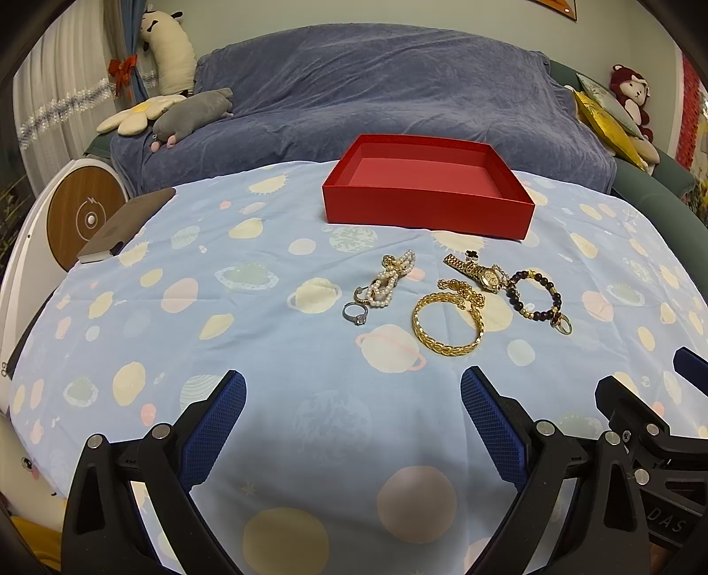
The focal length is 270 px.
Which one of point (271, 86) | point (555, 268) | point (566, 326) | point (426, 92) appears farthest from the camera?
point (271, 86)

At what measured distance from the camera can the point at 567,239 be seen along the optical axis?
0.28 metres

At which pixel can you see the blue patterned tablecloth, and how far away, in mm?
(266, 354), 195 mm

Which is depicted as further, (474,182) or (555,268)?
(474,182)

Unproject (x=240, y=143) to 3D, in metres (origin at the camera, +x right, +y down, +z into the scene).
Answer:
(-0.408, -0.545, 0.799)

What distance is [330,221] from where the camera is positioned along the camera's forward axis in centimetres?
31.4

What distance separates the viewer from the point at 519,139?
0.73 metres

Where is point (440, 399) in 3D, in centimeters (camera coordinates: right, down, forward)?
(5.6, 6.7, 16.6)

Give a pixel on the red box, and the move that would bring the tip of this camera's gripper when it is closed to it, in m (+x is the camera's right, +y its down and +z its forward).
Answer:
(427, 195), offset (0.077, -0.144, 0.142)

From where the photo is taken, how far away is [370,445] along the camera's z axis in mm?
148

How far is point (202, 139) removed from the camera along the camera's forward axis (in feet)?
2.67

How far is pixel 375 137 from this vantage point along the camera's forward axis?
43.6cm

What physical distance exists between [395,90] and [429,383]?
1.25m

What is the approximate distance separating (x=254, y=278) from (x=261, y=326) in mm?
63

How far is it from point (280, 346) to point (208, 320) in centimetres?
7.9

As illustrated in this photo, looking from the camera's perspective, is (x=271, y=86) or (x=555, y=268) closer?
(x=555, y=268)

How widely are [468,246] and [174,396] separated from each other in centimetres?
31.3

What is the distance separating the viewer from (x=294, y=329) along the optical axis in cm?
21.1

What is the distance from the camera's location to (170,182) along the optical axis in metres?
0.85
